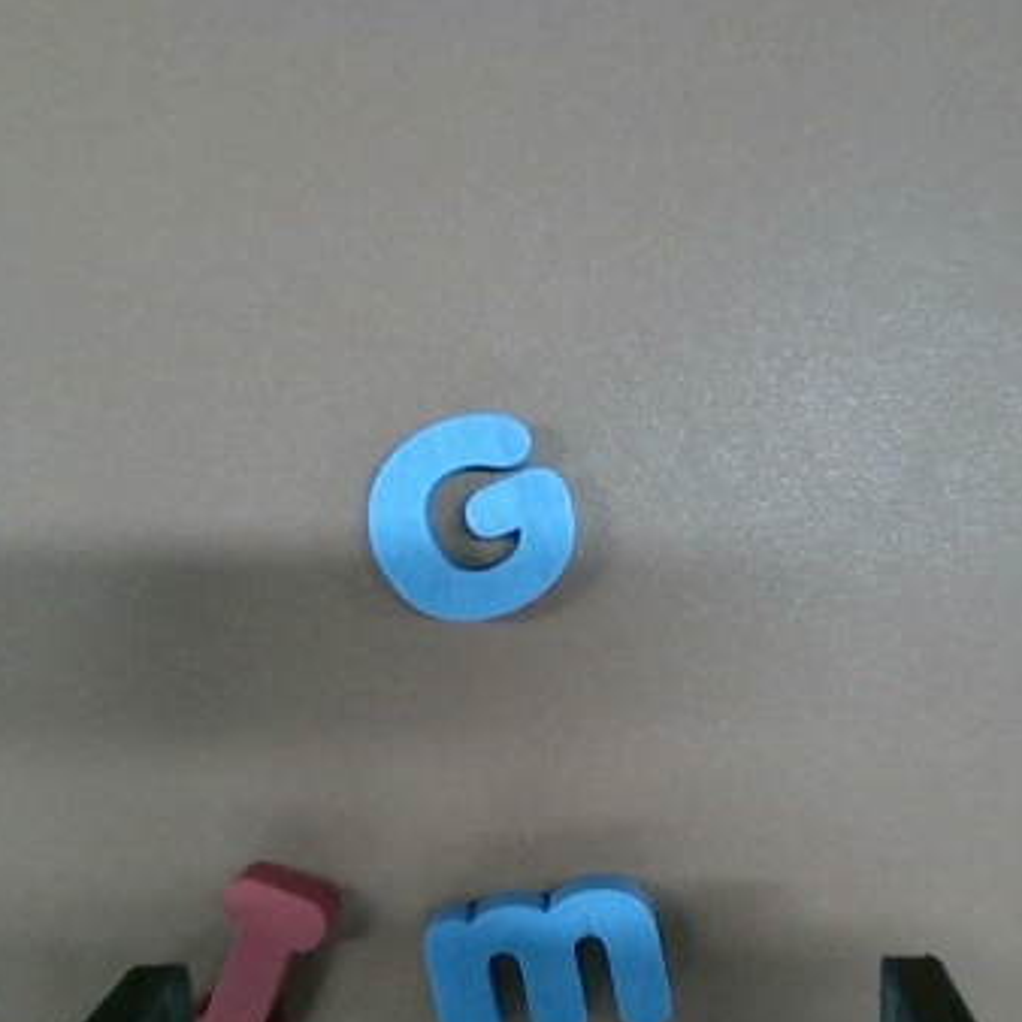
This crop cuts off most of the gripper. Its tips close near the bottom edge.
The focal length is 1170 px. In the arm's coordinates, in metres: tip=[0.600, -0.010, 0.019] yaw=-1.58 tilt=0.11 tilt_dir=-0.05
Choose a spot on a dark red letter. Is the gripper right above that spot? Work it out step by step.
Dark red letter: at (264, 969)
Spot straight below the gripper: (547, 936)
Offset right in the image ≈ -0.044 m
Offset up in the image ≈ -0.004 m
Image right, in the arm's axes = (cos(yaw), sin(yaw)) = (cos(-1.58), sin(-1.58)) = (-0.009, -1.000)
Image up, in the arm's axes = (-sin(yaw), cos(yaw)) = (1.000, -0.009)
Move = offset right * image right + offset up * image up = -0.044 * (-0.009, -1.000) + (-0.004) * (1.000, -0.009) = (-0.004, 0.044) m
Target = tip + move = (0.600, -0.010) + (-0.004, 0.044) = (0.596, 0.034) m
Length of the move = sqrt((-0.004)^2 + 0.044^2) = 0.044 m
Lined up (within 0.02 m)? 0.044 >= 0.02, so no
